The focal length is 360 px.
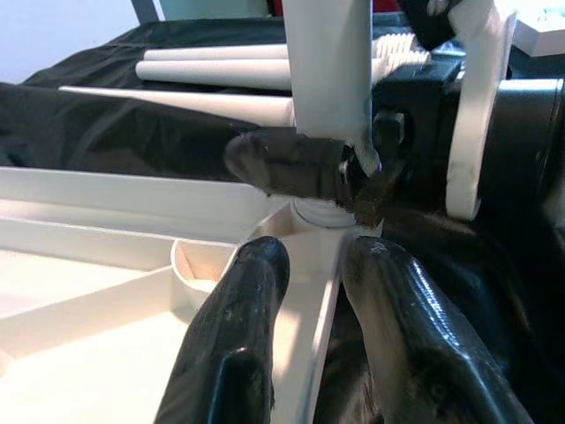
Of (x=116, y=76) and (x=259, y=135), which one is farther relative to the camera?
(x=116, y=76)

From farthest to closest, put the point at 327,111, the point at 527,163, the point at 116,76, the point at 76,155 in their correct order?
the point at 116,76, the point at 76,155, the point at 327,111, the point at 527,163

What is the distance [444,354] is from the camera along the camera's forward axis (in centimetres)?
5.7

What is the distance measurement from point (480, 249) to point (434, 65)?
0.111 metres

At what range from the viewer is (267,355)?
0.062 metres

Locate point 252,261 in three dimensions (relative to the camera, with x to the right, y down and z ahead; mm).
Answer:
(-8, 12, 83)

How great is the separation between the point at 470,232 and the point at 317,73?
130 mm

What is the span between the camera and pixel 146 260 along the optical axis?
0.210 metres

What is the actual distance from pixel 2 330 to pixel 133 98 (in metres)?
0.255

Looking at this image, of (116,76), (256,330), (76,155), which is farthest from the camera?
(116,76)

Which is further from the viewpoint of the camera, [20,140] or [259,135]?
[20,140]

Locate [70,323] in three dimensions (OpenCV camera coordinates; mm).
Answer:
(-108, 56, 179)

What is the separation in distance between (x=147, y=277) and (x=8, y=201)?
0.193 meters

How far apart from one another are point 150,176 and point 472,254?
9.47 inches

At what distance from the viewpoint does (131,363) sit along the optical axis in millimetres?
170

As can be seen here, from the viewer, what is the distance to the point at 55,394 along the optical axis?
16.2 cm

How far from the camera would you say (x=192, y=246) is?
19.2 centimetres

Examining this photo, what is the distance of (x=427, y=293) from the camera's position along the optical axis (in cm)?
6.8

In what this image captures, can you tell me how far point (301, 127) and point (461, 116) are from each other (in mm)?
77

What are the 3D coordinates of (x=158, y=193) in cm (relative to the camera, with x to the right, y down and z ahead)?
(-8.6, -1.2, 24.1)

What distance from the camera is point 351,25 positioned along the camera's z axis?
0.144m

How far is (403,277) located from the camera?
0.073 m

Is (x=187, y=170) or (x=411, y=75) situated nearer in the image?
(x=411, y=75)
